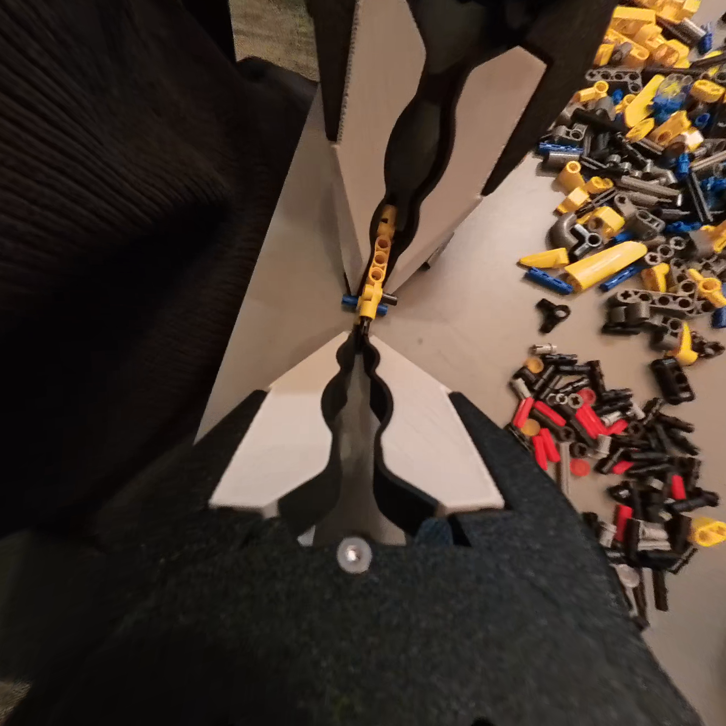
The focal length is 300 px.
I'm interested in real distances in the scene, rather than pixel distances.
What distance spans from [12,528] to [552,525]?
0.891ft

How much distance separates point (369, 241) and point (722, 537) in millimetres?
203

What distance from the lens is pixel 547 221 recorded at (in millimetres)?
169

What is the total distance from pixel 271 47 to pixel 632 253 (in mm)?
1444

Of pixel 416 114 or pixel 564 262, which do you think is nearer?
pixel 564 262

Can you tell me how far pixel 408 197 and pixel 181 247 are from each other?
0.426ft

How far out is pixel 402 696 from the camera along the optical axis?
0.126ft

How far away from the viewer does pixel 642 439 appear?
0.481 feet

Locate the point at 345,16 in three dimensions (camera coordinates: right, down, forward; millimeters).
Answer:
(-5, -105, 92)

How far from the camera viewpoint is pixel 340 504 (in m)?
0.145

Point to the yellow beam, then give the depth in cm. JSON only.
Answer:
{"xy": [379, 255], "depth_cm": 14.1}

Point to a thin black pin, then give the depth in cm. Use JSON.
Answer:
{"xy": [363, 325], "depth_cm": 13.8}

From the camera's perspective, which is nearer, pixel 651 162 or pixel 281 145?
pixel 651 162

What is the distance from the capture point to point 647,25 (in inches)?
7.05

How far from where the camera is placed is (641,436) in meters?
0.147

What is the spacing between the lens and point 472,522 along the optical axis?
0.201 ft

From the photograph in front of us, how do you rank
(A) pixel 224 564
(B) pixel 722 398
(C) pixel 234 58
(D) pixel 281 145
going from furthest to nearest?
1. (C) pixel 234 58
2. (D) pixel 281 145
3. (B) pixel 722 398
4. (A) pixel 224 564

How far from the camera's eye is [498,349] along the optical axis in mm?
158

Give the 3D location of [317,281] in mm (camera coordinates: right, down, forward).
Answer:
(-24, -44, 164)
